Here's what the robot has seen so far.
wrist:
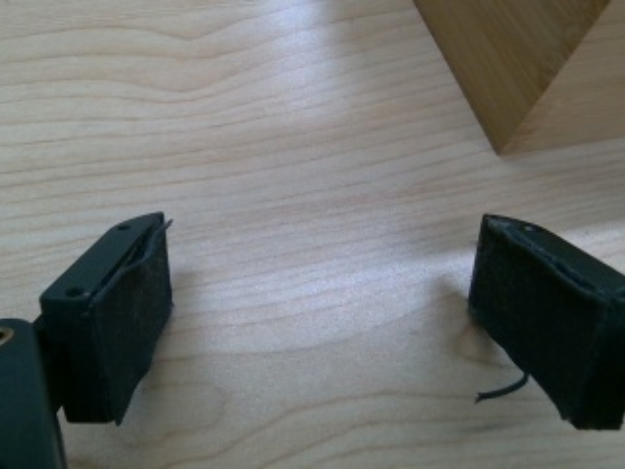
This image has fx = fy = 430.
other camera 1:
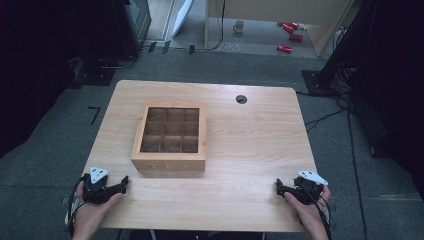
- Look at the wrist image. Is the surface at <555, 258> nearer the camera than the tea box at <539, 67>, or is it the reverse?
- The surface at <555, 258>
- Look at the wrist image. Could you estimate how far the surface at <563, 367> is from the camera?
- 2.8 inches
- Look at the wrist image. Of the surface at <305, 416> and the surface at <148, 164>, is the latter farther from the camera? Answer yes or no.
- Yes
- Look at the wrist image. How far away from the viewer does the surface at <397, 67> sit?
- 5.6 inches
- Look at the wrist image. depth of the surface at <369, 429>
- 3.7 inches
